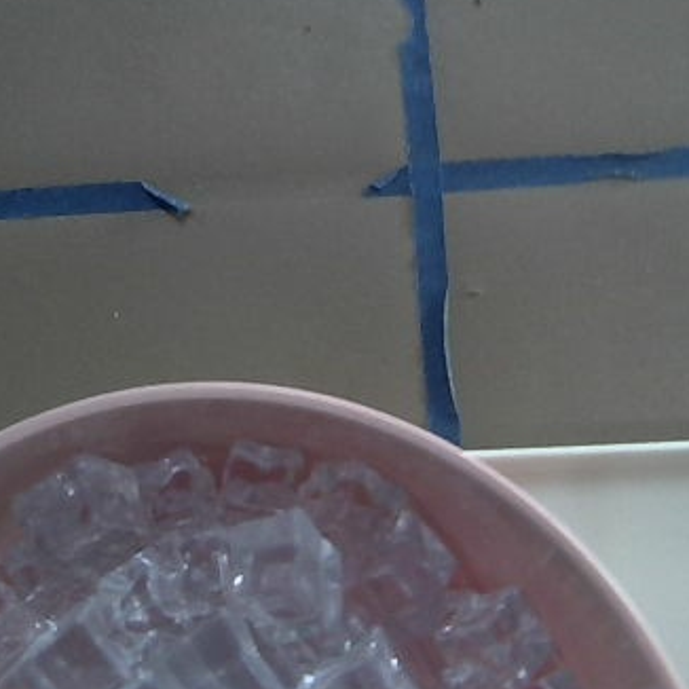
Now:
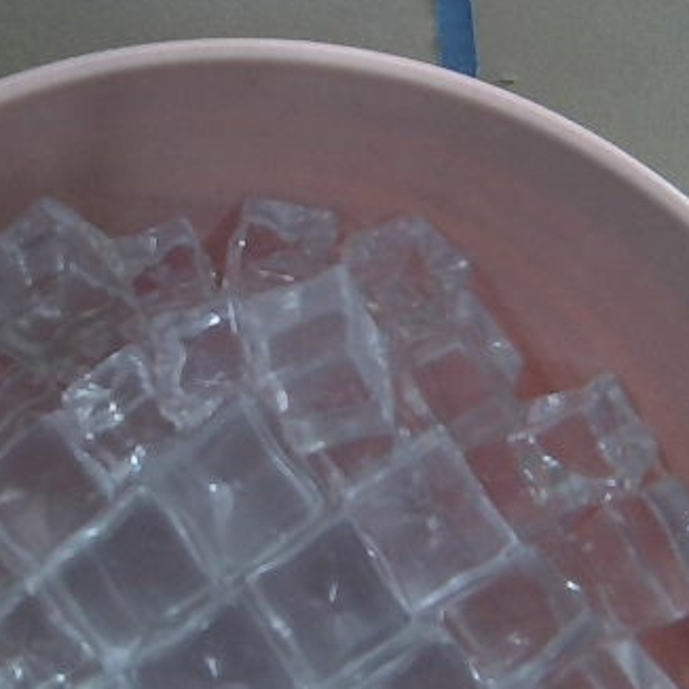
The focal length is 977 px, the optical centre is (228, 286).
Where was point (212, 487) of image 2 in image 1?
[201, 674]
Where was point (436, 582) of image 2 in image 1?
out of view
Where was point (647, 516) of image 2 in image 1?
out of view
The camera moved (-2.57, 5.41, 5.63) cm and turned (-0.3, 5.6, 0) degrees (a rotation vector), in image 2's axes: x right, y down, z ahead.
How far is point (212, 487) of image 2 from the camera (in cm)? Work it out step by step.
Same point in image 1: (201, 674)
Lens distortion: small
Corrected for the turn = (201, 674) rotated by (0.3, -5.6, 0) degrees = (105, 671)
Disparity in y = 671 − 487 = 184 px
Pixels from centre = 671 − 286 = 385 px
Depth = (focal length × move down − pixels from centre × move ahead) ÷ disparity = (977 × 5.41 − 385 × 5.63) ÷ 184 = (5285.57 − 2167.55) ÷ 184 = 3118.02 ÷ 184 = 16.9 cm
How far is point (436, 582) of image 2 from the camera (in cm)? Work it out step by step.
Same point in image 1: out of view, so can't triangulate
Depth by eye ≈ 16.8 cm
